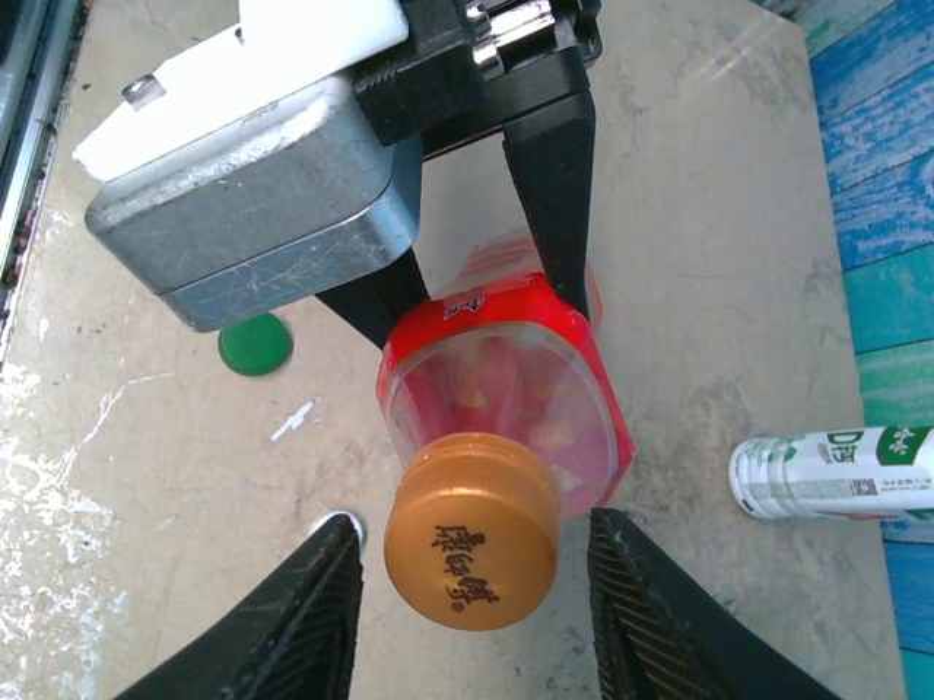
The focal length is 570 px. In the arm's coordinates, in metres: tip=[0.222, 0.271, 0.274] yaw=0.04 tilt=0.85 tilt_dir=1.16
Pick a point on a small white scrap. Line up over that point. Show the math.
Small white scrap: pixel (294, 420)
Spot straight below the gripper: (476, 541)
Offset right in the image ≈ 0.008 m (as if seen from straight overhead; perspective puts the point's pixel left of the landing spot)
Offset up in the image ≈ 0.054 m
Image right, in the arm's axes = (cos(yaw), sin(yaw)) = (cos(0.04), sin(0.04)) = (0.999, 0.040)
Image up, in the arm's axes = (-sin(yaw), cos(yaw)) = (-0.040, 0.999)
Move = offset right × image right + offset up × image up = 0.008 × (0.999, 0.040) + 0.054 × (-0.040, 0.999) = (0.006, 0.054) m
New position = tip + move = (0.222, 0.271) + (0.006, 0.054) = (0.228, 0.325) m
Distance to move = √(0.006² + 0.054²) = 0.054 m
Lined up to begin with (within 0.02 m)? 0.054 ≥ 0.02, so no
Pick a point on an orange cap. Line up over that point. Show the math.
Orange cap: pixel (470, 541)
Spot straight below the gripper: (476, 541)
Offset right in the image ≈ -0.003 m
Offset up in the image ≈ 0.000 m
Image right, in the arm's axes = (cos(yaw), sin(yaw)) = (cos(0.04), sin(0.04)) = (0.999, 0.040)
Image up, in the arm's axes = (-sin(yaw), cos(yaw)) = (-0.040, 0.999)
Move = offset right × image right + offset up × image up = -0.003 × (0.999, 0.040) + 0.000 × (-0.040, 0.999) = (-0.003, 0.000) m
New position = tip + move = (0.222, 0.271) + (-0.003, 0.000) = (0.219, 0.271) m
Distance to move = √((-0.003)² + 0.000²) = 0.003 m
Lined up to begin with (within 0.02 m)? 0.003 < 0.02, so yes
